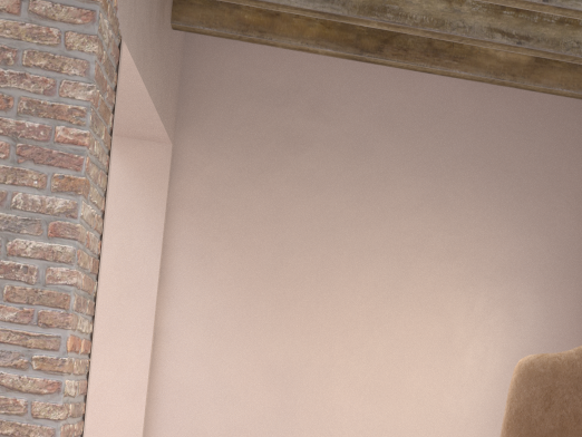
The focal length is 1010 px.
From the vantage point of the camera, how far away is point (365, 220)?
6.06 metres

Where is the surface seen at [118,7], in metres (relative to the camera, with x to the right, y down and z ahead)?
(-0.61, -0.73, 4.09)

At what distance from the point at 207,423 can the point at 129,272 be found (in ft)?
3.10

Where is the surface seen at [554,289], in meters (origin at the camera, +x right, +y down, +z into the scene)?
(1.56, 0.39, 6.02)

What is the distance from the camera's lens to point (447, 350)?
5.96m

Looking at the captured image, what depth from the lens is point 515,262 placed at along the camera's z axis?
19.8 ft

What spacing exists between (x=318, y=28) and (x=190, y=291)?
5.21 feet

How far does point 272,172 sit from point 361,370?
1.23 m

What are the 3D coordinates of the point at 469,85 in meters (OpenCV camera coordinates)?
(1.04, -0.75, 6.18)

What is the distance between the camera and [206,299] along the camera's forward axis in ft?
19.6

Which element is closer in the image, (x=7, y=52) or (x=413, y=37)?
(x=7, y=52)

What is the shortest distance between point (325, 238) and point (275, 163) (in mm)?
496

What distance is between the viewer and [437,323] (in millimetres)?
5979

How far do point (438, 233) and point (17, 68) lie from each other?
295 centimetres

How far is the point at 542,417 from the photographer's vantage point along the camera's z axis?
6.85ft

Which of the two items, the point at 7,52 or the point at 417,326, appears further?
the point at 417,326

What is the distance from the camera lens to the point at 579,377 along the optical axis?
2071mm

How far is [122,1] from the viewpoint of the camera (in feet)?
13.6

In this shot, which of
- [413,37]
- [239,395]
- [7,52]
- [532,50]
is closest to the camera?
[7,52]

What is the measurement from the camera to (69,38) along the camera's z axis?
3773 millimetres

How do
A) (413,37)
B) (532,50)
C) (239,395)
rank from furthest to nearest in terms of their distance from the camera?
1. (239,395)
2. (413,37)
3. (532,50)

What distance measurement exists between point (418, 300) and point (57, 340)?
112 inches
